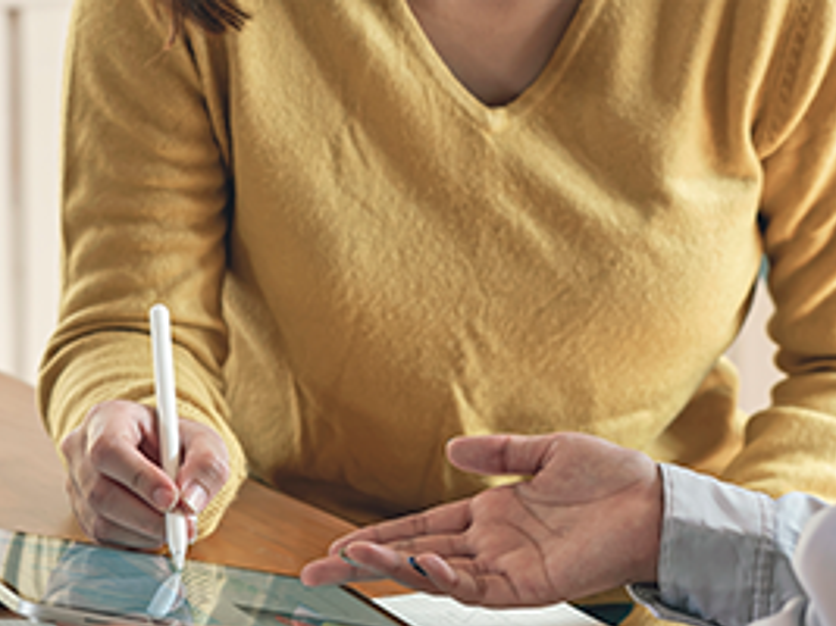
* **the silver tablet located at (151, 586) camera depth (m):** 1.14
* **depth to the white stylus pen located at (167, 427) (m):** 1.25
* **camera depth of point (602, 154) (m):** 1.42
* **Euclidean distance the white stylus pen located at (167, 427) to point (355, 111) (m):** 0.27
